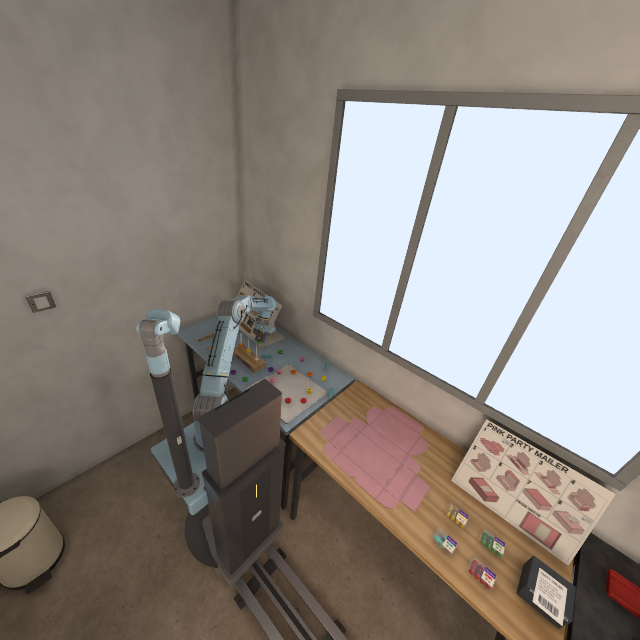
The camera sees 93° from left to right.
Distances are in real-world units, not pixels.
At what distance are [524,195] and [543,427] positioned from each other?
84.1 cm

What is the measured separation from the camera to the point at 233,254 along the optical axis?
2.054 metres

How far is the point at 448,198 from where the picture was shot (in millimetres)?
1085

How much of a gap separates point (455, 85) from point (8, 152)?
1612 millimetres

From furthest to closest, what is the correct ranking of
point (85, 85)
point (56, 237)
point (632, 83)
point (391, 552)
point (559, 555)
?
point (391, 552) → point (56, 237) → point (85, 85) → point (559, 555) → point (632, 83)

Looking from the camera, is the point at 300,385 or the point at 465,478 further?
the point at 300,385

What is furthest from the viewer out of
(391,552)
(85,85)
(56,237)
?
(391,552)

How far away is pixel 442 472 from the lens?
4.248ft

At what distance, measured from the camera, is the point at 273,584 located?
152.0 centimetres

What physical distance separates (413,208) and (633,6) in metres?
0.669

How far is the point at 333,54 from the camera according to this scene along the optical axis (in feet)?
3.943

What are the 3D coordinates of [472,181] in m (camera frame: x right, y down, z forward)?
(0.517, -0.469, 1.017)

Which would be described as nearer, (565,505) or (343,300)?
(565,505)

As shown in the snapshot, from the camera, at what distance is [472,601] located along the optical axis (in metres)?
0.935

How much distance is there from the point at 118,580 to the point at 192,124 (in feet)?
7.610

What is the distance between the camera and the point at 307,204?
155.4cm

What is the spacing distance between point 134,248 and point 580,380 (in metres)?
2.016

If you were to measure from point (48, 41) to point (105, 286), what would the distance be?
963 mm

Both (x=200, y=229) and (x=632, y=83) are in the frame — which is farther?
(x=200, y=229)

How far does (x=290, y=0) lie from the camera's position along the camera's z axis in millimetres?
1247

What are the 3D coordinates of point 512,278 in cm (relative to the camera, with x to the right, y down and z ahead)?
(66.3, -14.3, 103.4)

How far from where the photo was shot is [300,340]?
1987mm

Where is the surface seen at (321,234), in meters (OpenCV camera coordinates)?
(0.008, -0.444, 1.559)
